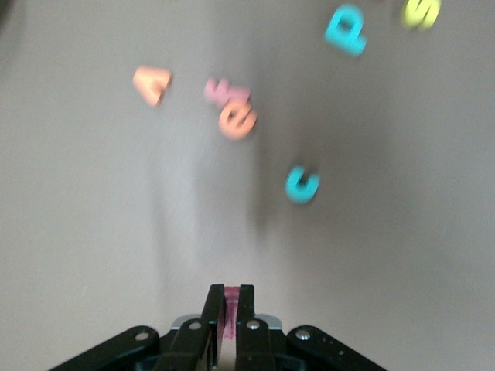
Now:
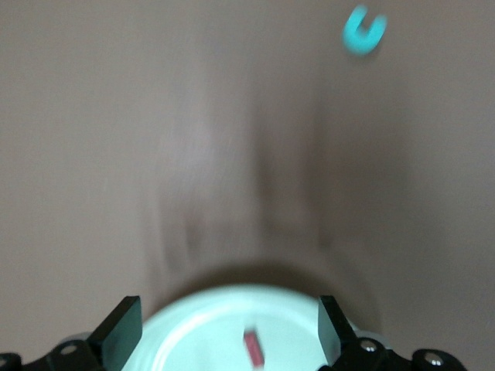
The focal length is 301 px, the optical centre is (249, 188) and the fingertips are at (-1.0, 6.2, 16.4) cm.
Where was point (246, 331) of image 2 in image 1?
out of view
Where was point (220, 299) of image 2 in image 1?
out of view
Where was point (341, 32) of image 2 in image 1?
[284, 188]
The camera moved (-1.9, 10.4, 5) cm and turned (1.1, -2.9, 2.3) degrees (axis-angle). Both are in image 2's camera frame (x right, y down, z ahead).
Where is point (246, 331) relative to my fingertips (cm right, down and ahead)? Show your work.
Match in image 1: out of view, so can't triangulate
Estimated depth ≈ 21.2 cm
Right of the camera ≈ -0.3 cm
Down from the camera ≈ 10.2 cm
From the fingertips = (right, down, depth) - fingertips = (-0.3, 10.2, 21.2) - (-1.0, 6.2, 16.4) = (0.7, 4.0, 4.8) cm
Would closing now pinch that exact spot? no
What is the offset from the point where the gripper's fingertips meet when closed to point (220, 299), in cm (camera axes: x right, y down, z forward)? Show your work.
Match in image 1: out of view, so can't triangulate
Estimated depth ≈ 19.9 cm
Right of the camera = (x - centre x) × depth / focal length = (220 - 249) × 19.9 / 301 = -1.9 cm
Down from the camera = (y - centre y) × depth / focal length = (299 - 188) × 19.9 / 301 = 7.3 cm
From the fingertips = (right, down, depth) - fingertips = (-1.9, 7.3, 19.9) - (-1.0, 6.2, 16.4) = (-0.9, 1.1, 3.5) cm
Would closing now pinch that exact spot? no
